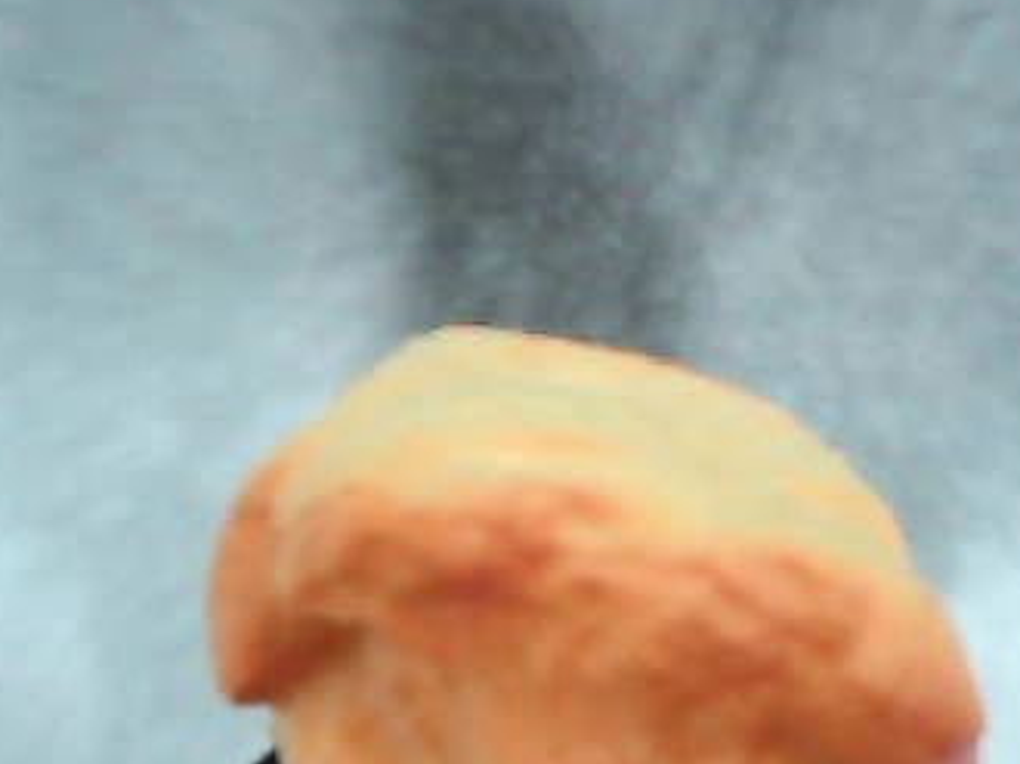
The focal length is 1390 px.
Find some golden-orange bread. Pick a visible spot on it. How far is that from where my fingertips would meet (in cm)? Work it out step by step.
Where the fingertips would meet: at (558, 726), depth ≈ 12.3 cm
Golden-orange bread: at (585, 709), depth ≈ 7.8 cm
Ahead = object depth − fingertip depth = 7.8 − 12.3 = -4.5 cm
Right of the fingertips ≈ 0.1 cm
Down from the fingertips ≈ -1.2 cm
Straight-line distance = √(ahead² + right² + down²) = √((-4.5)² + 0.1² + (-1.2)²) = 4.7 cm
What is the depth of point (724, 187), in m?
0.13
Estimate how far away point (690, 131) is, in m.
0.12
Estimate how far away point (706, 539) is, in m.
0.08
